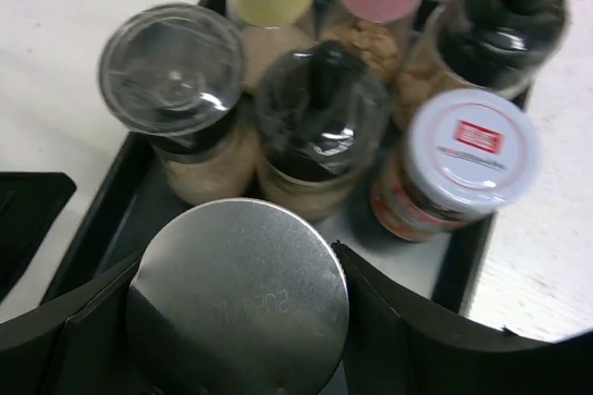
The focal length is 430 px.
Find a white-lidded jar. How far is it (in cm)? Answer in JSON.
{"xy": [464, 148], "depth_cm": 20.1}
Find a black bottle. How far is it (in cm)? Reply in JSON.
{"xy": [502, 17], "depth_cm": 19.6}
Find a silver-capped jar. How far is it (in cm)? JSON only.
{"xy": [237, 284], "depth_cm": 10.5}
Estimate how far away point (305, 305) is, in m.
0.104
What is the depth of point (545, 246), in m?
0.283
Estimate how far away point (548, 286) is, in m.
0.276
